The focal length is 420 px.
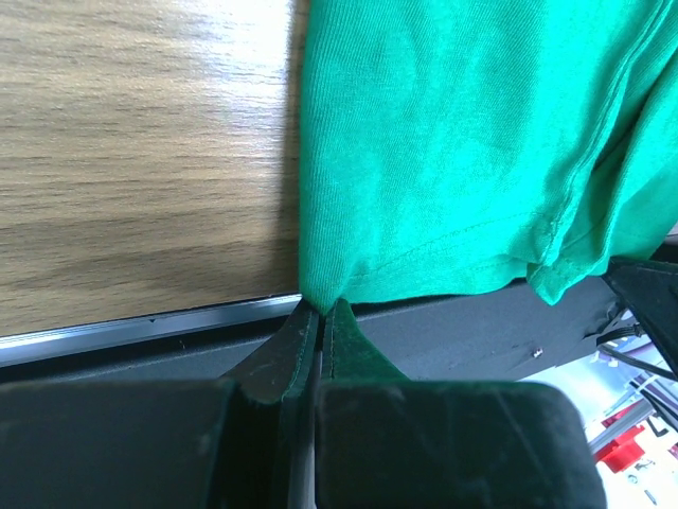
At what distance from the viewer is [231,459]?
39 millimetres

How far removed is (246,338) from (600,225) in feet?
0.479

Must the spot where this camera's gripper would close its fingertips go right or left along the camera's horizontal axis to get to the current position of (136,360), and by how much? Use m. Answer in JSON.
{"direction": "left", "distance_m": 0.059}

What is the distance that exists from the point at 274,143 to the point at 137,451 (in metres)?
0.082

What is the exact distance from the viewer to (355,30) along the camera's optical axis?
87 millimetres

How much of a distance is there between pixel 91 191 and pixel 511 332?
0.244 meters

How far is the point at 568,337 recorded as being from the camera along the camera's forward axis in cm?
32.9

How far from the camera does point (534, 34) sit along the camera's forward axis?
0.107 m

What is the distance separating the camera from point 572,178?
0.151 metres

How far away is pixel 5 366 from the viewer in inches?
4.51

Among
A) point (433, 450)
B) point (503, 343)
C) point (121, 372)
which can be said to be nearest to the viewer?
point (433, 450)

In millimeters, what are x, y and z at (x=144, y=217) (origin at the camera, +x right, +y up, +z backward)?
(-47, 10, -98)

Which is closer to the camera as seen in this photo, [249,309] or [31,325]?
[31,325]

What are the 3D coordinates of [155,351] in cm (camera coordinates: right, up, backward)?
(-6.1, -3.0, -13.4)

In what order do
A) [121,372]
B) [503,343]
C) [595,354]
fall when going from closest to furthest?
[121,372] < [503,343] < [595,354]

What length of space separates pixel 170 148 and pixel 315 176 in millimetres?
35

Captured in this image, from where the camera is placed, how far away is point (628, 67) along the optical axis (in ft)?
0.424

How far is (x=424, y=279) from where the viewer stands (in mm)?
158

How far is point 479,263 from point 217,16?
12.8 cm

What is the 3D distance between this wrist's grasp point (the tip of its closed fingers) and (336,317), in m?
0.032

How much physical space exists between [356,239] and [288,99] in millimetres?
47

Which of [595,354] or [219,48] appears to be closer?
[219,48]

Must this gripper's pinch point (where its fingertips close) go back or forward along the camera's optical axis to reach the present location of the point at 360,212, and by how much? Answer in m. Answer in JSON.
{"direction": "back", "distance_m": 0.029}

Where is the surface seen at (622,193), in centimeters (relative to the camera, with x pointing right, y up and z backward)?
(10.8, 2.6, -15.7)

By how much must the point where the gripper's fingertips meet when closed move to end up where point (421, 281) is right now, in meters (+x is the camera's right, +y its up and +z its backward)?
(0.036, 0.008, -0.009)

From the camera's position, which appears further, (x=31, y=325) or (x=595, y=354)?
(x=595, y=354)

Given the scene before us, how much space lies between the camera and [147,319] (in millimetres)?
126
